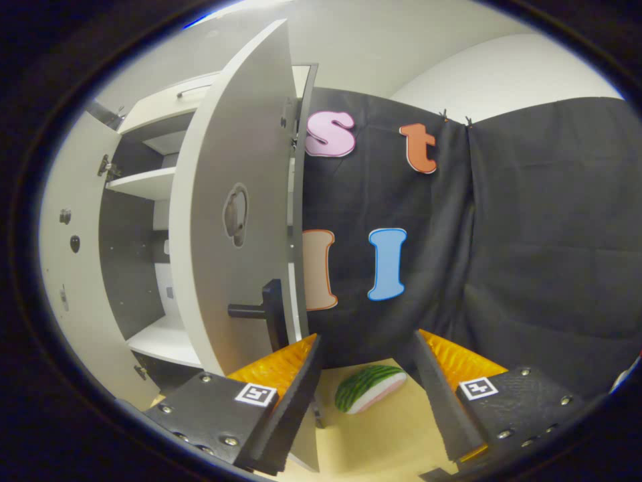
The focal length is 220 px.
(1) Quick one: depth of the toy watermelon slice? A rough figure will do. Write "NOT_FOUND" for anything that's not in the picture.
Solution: 49 centimetres.
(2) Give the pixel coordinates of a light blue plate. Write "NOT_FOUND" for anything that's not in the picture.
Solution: NOT_FOUND
